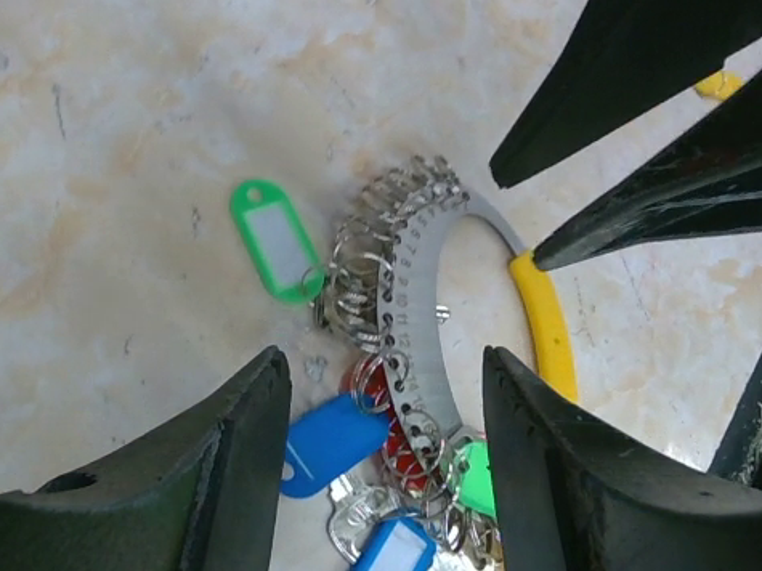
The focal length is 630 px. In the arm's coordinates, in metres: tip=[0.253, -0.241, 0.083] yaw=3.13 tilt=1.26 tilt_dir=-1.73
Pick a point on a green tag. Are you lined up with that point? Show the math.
Green tag: at (281, 249)
Where the gripper would land if it went straight down: (311, 405)
Gap right in the picture ≈ -0.012 m
Gap up in the picture ≈ 0.055 m
Picture right, in the arm's axes = (cos(yaw), sin(yaw)) = (cos(3.13), sin(3.13)) = (-1.000, 0.012)
Picture up, in the arm's axes = (-sin(yaw), cos(yaw)) = (-0.012, -1.000)
Move = gap right × picture right + gap up × picture up = -0.012 × (-1.000, 0.012) + 0.055 × (-0.012, -1.000) = (0.011, -0.055) m
Target = tip + move = (0.253, -0.241) + (0.011, -0.055) = (0.264, -0.296) m
Length of the move = √(0.011² + (-0.055)²) = 0.056 m
Lined up (within 0.02 m)? 0.056 ≥ 0.02, so no
